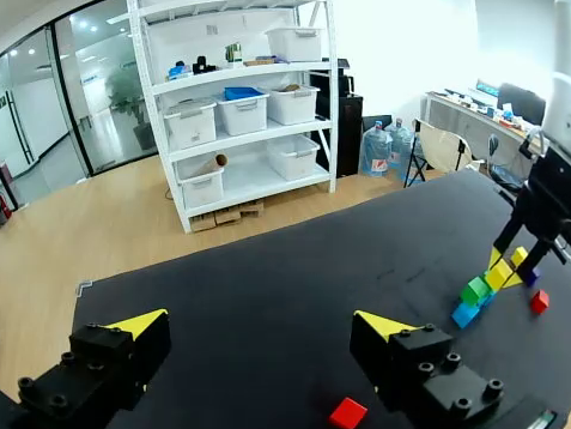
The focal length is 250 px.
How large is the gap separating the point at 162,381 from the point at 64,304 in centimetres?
146.7

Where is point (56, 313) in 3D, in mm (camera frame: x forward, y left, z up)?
(963, 1370, -600)

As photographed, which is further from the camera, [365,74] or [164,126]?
[365,74]

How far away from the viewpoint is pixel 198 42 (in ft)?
4.52

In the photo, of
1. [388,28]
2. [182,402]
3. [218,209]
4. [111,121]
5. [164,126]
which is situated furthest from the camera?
[111,121]

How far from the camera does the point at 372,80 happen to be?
2.07 meters

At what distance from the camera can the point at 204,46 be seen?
55.46 inches

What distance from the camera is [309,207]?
178.0 cm

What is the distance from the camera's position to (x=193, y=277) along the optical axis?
389 millimetres

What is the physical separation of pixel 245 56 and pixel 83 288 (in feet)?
5.81

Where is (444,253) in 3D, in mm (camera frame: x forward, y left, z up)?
(416, -312, -72)

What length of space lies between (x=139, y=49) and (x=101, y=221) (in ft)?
4.79

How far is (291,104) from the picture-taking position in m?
1.45

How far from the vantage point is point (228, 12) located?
1.32 m

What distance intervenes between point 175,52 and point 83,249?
5.233 ft

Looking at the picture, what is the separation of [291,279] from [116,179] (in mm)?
2710

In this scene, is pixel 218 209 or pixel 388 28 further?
pixel 388 28

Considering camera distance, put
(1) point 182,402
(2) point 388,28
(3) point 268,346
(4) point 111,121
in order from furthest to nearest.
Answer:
(4) point 111,121
(2) point 388,28
(3) point 268,346
(1) point 182,402

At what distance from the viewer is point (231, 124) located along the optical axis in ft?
4.49

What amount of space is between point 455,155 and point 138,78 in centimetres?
301.9

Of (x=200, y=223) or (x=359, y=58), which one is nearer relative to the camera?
(x=200, y=223)

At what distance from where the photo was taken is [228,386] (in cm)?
24.7

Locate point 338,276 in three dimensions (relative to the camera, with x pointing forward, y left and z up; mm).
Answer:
(391, -86, -98)
